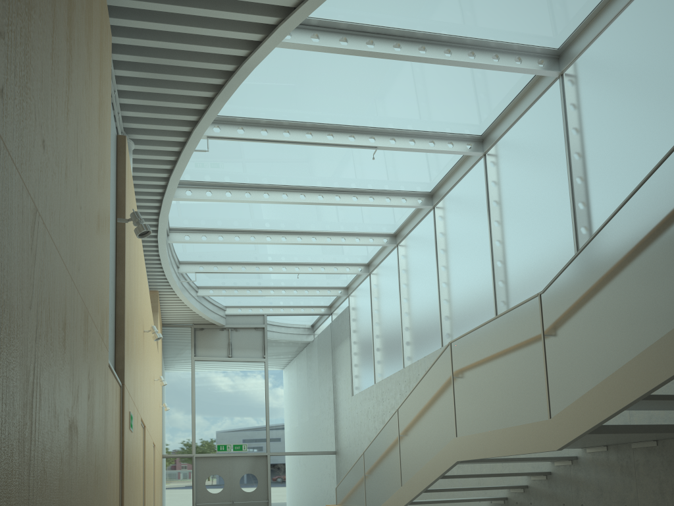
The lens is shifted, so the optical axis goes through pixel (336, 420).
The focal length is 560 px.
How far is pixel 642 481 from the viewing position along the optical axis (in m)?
5.39

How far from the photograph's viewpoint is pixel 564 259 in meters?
6.51

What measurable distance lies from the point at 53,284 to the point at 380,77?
20.1ft

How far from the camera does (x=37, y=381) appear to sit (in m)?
1.64

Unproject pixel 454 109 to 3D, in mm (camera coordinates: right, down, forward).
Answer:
(1554, -4108, 7396)

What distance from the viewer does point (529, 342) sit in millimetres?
4555

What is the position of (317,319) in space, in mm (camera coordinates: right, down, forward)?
(-563, -2935, 16211)

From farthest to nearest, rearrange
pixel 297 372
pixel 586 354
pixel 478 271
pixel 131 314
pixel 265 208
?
pixel 297 372 > pixel 265 208 > pixel 478 271 > pixel 131 314 > pixel 586 354

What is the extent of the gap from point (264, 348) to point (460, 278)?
25.8 ft

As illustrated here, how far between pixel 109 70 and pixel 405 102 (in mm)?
4727

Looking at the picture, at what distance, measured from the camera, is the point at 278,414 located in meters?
15.6

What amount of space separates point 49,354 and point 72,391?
1.37 feet

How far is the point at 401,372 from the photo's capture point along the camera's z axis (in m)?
11.2

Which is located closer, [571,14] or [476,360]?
[476,360]

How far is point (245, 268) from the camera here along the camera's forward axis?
12281 millimetres

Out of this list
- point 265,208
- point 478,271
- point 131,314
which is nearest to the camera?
point 131,314

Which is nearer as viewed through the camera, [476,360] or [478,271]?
[476,360]

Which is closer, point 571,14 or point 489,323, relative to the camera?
point 489,323

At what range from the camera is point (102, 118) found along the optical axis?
3.10m

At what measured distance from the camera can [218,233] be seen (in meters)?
10.5

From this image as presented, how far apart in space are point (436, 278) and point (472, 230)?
1321 millimetres

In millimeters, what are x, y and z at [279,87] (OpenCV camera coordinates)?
(-680, -3929, 6600)

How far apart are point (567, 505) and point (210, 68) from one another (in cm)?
597
